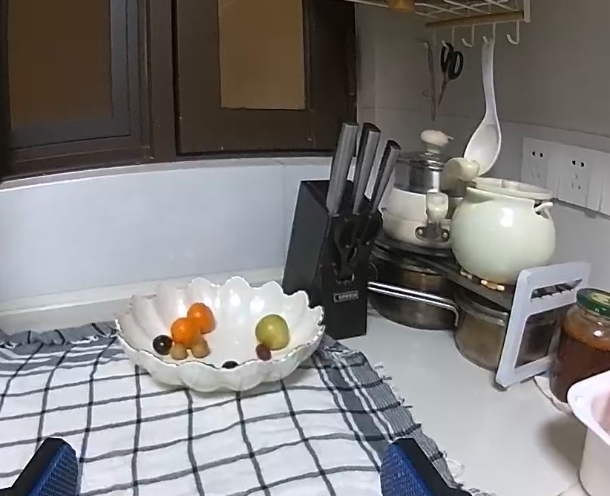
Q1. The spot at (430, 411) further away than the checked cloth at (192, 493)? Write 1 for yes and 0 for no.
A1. 1

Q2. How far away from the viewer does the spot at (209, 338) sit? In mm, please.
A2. 660

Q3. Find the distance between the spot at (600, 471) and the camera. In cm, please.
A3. 34.7

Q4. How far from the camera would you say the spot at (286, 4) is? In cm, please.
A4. 80.7

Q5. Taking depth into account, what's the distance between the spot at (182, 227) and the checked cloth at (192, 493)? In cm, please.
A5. 46.9

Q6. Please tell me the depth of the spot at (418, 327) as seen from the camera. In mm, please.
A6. 751

